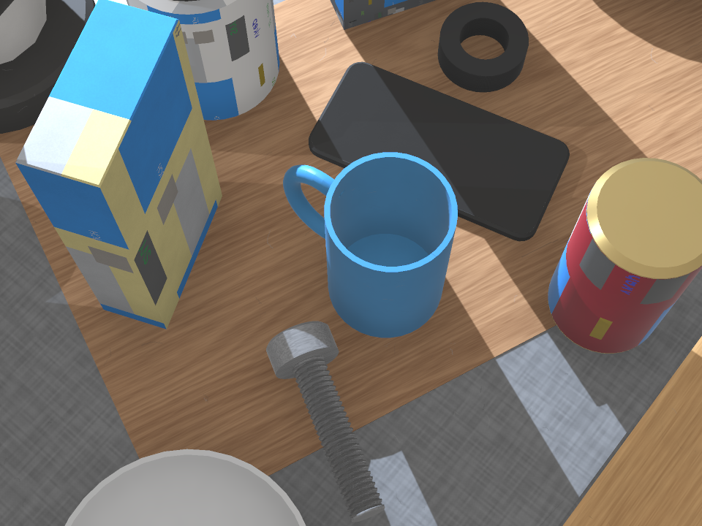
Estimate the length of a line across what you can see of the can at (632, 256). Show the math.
Actual size ≈ 6.3 cm
Edge pixels: (573, 230), (689, 282)
Size in the image = √((689 - 573)² + (282 - 230)²) = 127 px
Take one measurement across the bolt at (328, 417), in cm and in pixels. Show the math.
Actual size ≈ 11.0 cm
Edge pixels: (292, 327), (369, 517)
Size in the image = √((369 - 292)² + (517 - 327)²) = 205 px
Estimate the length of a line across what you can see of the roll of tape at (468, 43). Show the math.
Actual size ≈ 5.6 cm
Edge pixels: (439, 36), (524, 57)
Size in the image = √((524 - 439)² + (57 - 36)²) = 88 px
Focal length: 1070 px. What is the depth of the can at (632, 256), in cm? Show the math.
Distance from the camera = focal length × actual size / size in the image = 1070 × 6.3 / 127 = 53.1 cm
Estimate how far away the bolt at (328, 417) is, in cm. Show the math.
Distance from the camera = focal length × actual size / size in the image = 1070 × 11.0 / 205 = 57.4 cm
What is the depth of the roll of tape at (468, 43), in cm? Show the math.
Distance from the camera = focal length × actual size / size in the image = 1070 × 5.6 / 88 = 68.1 cm
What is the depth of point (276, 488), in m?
0.560
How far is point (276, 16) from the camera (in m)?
0.715
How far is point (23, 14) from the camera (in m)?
0.641
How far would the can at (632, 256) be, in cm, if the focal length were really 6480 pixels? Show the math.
Distance from the camera = focal length × actual size / size in the image = 6480 × 6.3 / 127 = 321.4 cm
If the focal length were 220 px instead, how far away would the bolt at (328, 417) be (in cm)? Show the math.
Distance from the camera = focal length × actual size / size in the image = 220 × 11.0 / 205 = 11.8 cm
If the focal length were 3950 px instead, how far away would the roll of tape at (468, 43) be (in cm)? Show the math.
Distance from the camera = focal length × actual size / size in the image = 3950 × 5.6 / 88 = 251.4 cm
